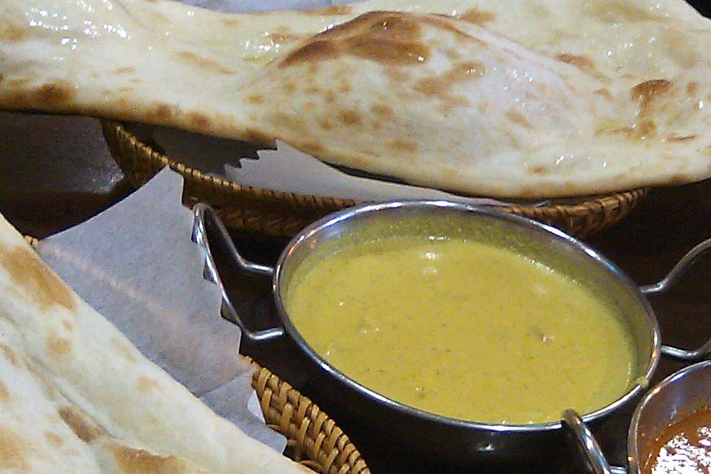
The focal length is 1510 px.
The naan bread near (349, 70) sits 60.0 cm from the camera.
The wicker bread basket near (314, 206) is at a depth of 55.6 cm.
The metal curry bowl near (468, 226) lies at roughly 56.8 cm from the camera.
Along the camera's viewing axis, the spot at (70, 61) is 59.7 cm out.
Between the wicker bread basket near (314, 206) and the metal curry bowl near (468, 226), the distance is 5.8 cm.
In the real scene, the naan bread near (349, 70) and the spot at (316, 87) are separated by 1.5 cm, point to point.
